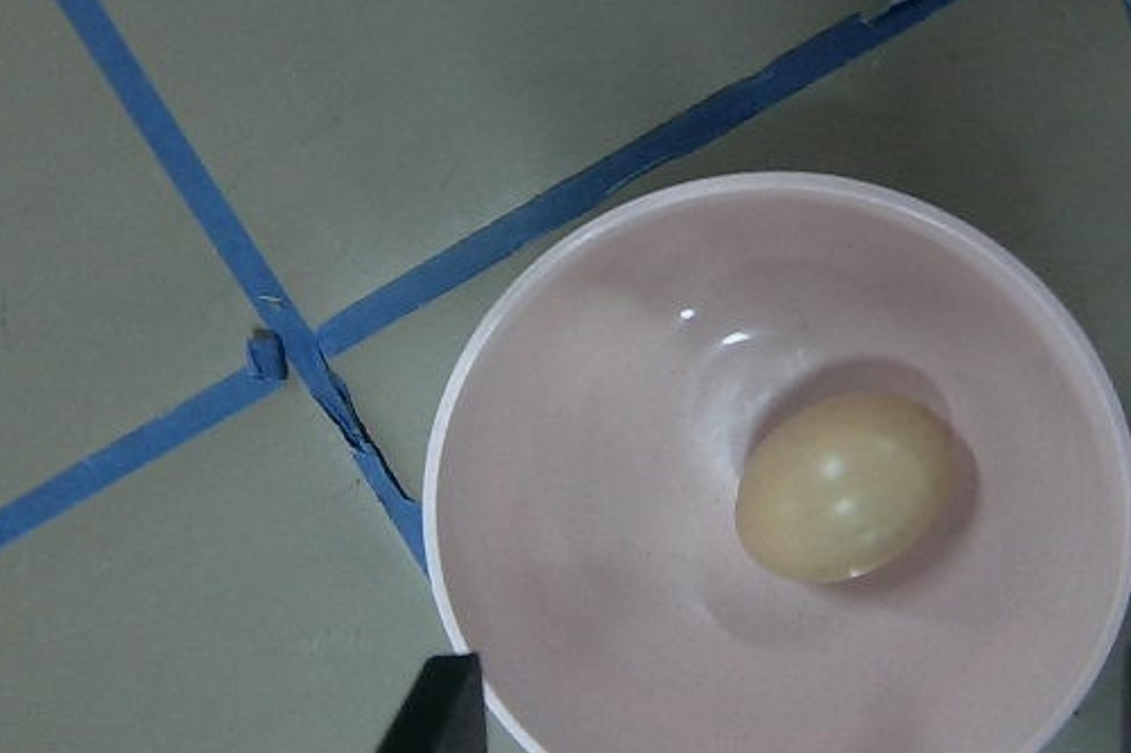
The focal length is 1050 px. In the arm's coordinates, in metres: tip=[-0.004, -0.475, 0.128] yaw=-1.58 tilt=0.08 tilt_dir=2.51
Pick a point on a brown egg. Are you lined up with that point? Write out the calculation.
Brown egg: at (847, 485)
Going straight down, the gripper lands at: (784, 476)
Error right in the image ≈ 0.015 m
Error up in the image ≈ -0.003 m
Image right, in the arm's axes = (cos(yaw), sin(yaw)) = (cos(-1.58), sin(-1.58)) = (-0.009, -1.000)
Image up, in the arm's axes = (-sin(yaw), cos(yaw)) = (1.000, -0.009)
Move = error right × image right + error up × image up = 0.015 × (-0.009, -1.000) + (-0.003) × (1.000, -0.009) = (-0.003, -0.015) m
Goal = tip + move = (-0.004, -0.475) + (-0.003, -0.015) = (-0.007, -0.490) m
Distance to move = √((-0.003)² + (-0.015)²) = 0.015 m
Lined up (within 0.02 m)? 0.015 < 0.02, so yes
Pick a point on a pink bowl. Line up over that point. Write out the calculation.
Pink bowl: at (720, 699)
Going straight down, the gripper lands at: (784, 476)
Error right in the image ≈ -0.015 m
Error up in the image ≈ -0.058 m
Image right, in the arm's axes = (cos(yaw), sin(yaw)) = (cos(-1.58), sin(-1.58)) = (-0.009, -1.000)
Image up, in the arm's axes = (-sin(yaw), cos(yaw)) = (1.000, -0.009)
Move = error right × image right + error up × image up = -0.015 × (-0.009, -1.000) + (-0.058) × (1.000, -0.009) = (-0.058, 0.016) m
Goal = tip + move = (-0.004, -0.475) + (-0.058, 0.016) = (-0.062, -0.459) m
Distance to move = √((-0.058)² + 0.016²) = 0.060 m
Lined up to begin with (within 0.02 m)? 0.060 ≥ 0.02, so no
